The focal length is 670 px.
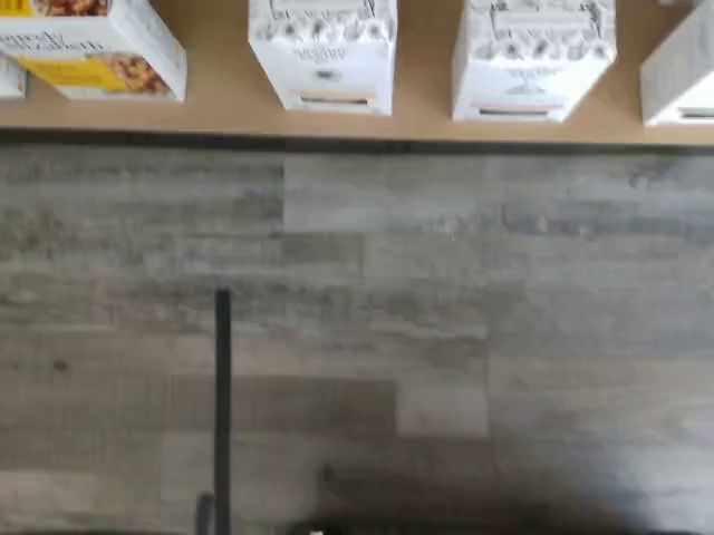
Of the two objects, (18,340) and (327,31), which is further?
(18,340)

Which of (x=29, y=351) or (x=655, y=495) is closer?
(x=655, y=495)

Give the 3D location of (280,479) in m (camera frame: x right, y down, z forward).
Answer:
(-0.100, 0.233, 0.786)

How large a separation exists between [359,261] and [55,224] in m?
0.375

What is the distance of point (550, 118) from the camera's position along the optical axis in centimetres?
71.1

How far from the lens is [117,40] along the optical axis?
594mm

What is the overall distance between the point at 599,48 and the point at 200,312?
20.40 inches

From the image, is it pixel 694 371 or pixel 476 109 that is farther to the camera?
pixel 694 371

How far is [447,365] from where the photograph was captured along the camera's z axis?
78.7cm

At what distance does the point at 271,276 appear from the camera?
31.74 inches

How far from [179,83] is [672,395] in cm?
65.0

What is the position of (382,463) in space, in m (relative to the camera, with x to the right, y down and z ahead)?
(0.018, 0.213, 0.781)

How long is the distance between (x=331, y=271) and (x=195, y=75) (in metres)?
0.268

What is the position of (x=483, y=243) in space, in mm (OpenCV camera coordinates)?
(139, -43, 797)

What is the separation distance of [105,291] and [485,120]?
0.489 metres

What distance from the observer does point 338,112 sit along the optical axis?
738 millimetres

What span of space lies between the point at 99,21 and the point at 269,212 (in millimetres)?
304

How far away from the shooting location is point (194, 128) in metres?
0.748

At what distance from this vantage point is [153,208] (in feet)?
2.690

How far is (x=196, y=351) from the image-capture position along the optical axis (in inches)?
31.67

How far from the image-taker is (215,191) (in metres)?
0.818

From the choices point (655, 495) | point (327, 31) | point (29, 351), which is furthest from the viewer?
point (29, 351)

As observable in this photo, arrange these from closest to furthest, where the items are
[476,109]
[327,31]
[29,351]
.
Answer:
[327,31]
[476,109]
[29,351]
